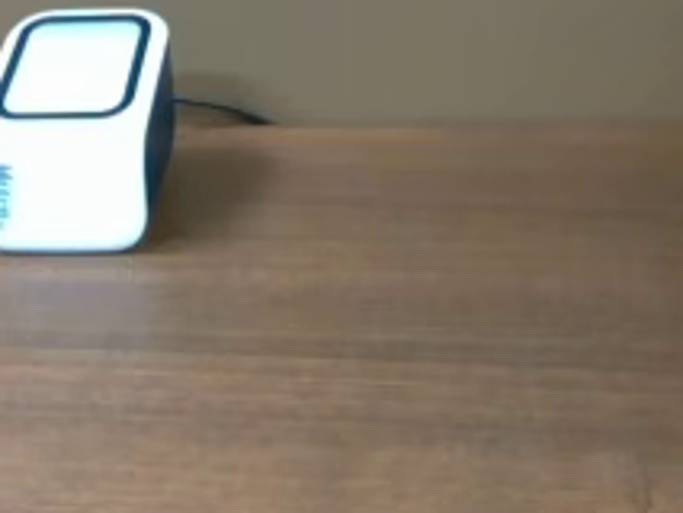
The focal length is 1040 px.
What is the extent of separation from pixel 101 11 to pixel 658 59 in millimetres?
322

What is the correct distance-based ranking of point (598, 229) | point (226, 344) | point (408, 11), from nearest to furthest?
1. point (226, 344)
2. point (598, 229)
3. point (408, 11)

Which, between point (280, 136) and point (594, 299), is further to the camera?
point (280, 136)

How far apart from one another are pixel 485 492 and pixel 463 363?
0.073m

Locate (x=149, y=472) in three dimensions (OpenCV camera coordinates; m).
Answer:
(-0.069, 0.077, 0.381)

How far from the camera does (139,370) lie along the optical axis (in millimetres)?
432

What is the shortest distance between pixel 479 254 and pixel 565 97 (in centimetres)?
17.0

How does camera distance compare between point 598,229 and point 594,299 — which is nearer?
point 594,299

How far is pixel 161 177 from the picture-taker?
53.6 centimetres

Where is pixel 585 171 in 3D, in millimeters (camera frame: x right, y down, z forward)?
(134, -47, 571)

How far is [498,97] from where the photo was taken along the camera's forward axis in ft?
2.052

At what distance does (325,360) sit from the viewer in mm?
434

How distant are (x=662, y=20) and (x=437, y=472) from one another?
1.114 ft

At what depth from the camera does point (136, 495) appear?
1.220ft

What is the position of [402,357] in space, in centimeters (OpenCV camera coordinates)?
(2.5, 4.1, 43.4)

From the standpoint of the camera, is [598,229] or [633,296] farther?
[598,229]

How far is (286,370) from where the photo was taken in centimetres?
42.8

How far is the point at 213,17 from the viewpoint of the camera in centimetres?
61.2

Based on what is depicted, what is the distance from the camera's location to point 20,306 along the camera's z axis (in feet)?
1.563

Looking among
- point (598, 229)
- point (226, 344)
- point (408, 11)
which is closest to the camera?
point (226, 344)

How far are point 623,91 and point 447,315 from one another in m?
0.237

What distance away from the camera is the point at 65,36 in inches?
21.46

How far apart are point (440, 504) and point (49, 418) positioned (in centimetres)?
15.5
